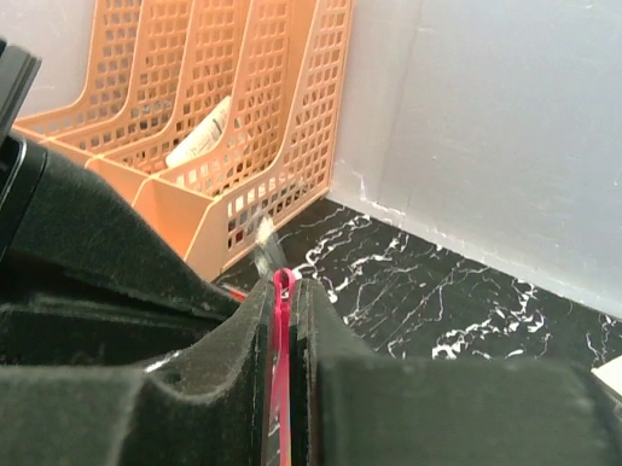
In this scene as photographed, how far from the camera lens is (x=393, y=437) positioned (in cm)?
3.1

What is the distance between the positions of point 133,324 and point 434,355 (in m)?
0.353

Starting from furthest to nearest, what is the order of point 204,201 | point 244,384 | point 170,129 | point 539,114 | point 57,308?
point 170,129 > point 539,114 > point 204,201 > point 57,308 > point 244,384

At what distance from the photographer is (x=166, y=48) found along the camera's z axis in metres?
0.652

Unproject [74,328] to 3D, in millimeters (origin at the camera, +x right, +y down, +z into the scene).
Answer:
(-54, 22, 108)

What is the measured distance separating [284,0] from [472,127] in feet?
0.907

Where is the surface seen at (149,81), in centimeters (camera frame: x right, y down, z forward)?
(-22.0, -20.6, 64.5)

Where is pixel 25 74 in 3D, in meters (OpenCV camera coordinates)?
(-0.056, -0.031, 0.093)

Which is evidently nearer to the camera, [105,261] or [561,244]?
[105,261]

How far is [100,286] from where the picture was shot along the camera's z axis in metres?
0.111

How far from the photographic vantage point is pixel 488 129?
538 mm

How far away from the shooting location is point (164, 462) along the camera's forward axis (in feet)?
0.136

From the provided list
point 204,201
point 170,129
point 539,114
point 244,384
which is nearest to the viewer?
point 244,384

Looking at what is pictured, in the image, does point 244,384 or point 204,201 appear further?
point 204,201

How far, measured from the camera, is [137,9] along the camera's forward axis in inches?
26.69

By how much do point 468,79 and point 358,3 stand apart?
0.549 ft

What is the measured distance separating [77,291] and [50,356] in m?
0.015

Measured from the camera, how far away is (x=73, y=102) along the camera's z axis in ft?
2.202

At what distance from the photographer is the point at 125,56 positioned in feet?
2.248

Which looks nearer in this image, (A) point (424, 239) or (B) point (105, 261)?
(B) point (105, 261)

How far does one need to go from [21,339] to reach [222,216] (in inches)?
14.56

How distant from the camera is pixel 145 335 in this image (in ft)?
0.401

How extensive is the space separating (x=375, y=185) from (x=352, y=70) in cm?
15.4
